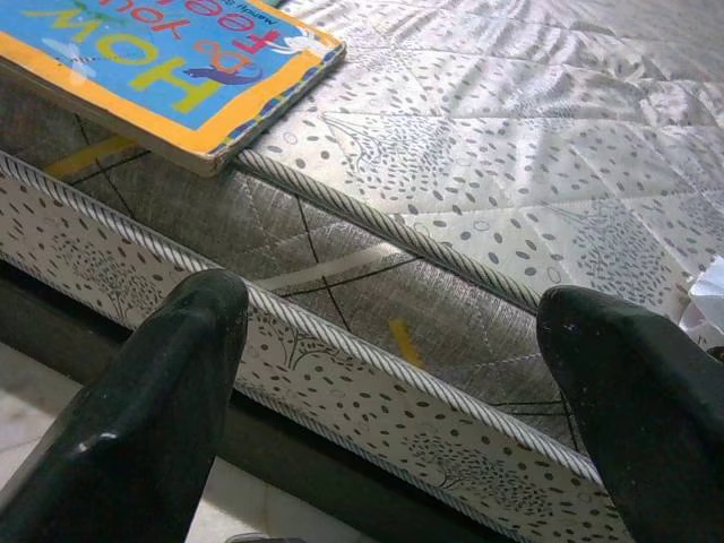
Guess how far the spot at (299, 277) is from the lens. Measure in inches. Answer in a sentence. Seen from the camera, the spot at (299, 277) lies at a depth of 10.1 inches.
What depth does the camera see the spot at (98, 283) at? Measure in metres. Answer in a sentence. The z-distance from the camera to the spot at (98, 283) is 0.332 metres.
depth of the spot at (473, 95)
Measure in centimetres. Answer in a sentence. From where the picture was taken, the spot at (473, 95) is about 35.3 centimetres away.
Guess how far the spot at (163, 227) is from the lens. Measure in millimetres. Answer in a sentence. The spot at (163, 227) is at a depth of 267 millimetres.
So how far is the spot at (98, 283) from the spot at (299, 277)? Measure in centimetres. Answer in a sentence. Measured in 3D, the distance from the spot at (98, 283) to the spot at (299, 277) is 17.6 centimetres.
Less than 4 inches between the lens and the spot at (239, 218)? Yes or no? no
